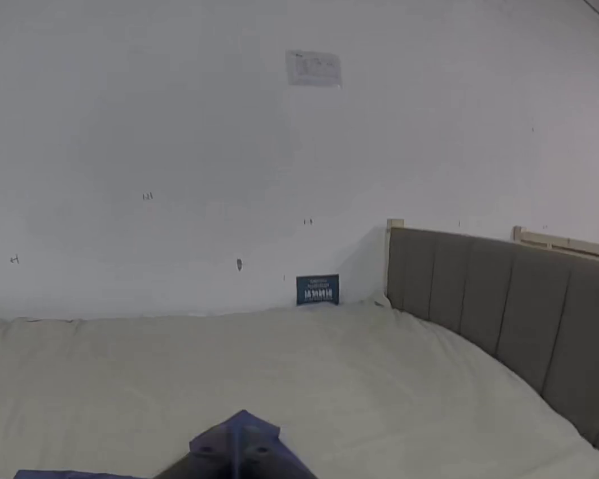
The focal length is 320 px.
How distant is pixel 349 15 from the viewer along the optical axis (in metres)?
1.241

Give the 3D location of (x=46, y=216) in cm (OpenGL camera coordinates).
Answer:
(-99.3, 13.1, -101.0)

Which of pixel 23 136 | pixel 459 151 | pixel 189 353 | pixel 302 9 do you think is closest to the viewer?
pixel 189 353

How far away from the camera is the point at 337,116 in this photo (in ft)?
4.123

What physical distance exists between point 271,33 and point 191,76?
15.02 inches

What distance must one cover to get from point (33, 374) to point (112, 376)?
0.227 meters

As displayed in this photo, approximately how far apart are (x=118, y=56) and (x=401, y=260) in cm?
134.7

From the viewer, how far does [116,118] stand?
105.8 cm

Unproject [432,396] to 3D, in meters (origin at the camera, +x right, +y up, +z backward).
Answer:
(0.274, -0.293, -0.551)

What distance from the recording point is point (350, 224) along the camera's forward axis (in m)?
1.296

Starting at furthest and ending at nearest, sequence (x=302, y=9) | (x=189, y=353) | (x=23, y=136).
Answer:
(x=302, y=9)
(x=23, y=136)
(x=189, y=353)

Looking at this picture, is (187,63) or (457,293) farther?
(187,63)

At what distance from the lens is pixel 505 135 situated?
57.81 inches

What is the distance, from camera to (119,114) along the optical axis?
1.060 metres

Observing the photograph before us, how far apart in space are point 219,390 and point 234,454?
588mm

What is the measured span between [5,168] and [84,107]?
439 mm

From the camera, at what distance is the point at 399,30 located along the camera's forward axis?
129.9cm

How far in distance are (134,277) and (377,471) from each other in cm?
107.5

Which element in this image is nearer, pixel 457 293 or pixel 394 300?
pixel 457 293

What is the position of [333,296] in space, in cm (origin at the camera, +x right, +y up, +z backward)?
(14.4, -23.0, -129.9)

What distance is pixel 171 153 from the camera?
1121 millimetres

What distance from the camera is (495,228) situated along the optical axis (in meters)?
1.484

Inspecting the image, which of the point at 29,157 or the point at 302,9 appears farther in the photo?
the point at 302,9
